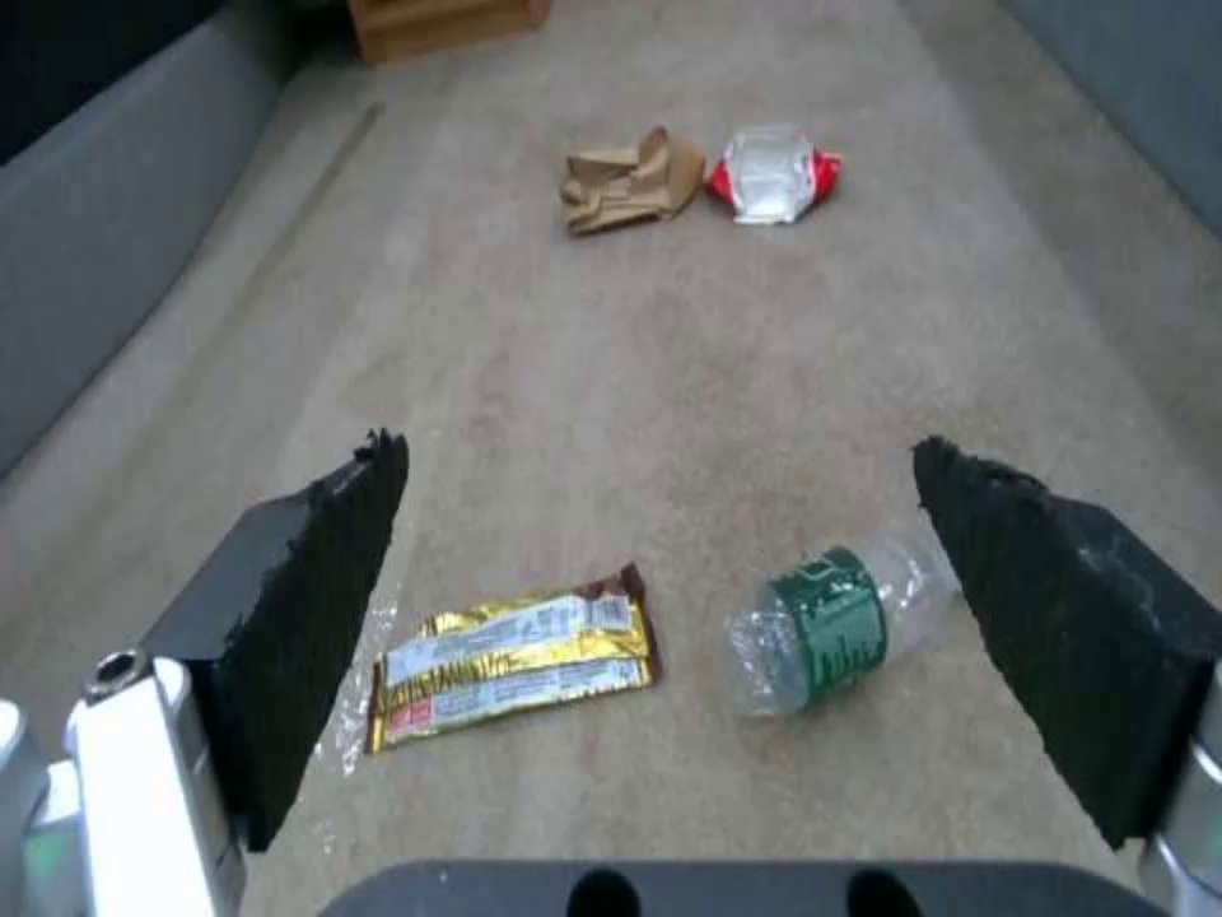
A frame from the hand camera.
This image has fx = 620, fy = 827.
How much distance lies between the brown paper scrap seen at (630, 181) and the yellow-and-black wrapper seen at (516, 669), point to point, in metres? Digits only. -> 0.485
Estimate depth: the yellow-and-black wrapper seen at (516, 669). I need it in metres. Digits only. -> 0.423
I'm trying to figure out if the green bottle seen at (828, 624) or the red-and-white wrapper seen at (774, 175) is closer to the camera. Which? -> green bottle
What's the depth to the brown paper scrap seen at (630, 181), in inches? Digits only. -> 29.1
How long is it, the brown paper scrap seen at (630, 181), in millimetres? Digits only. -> 182
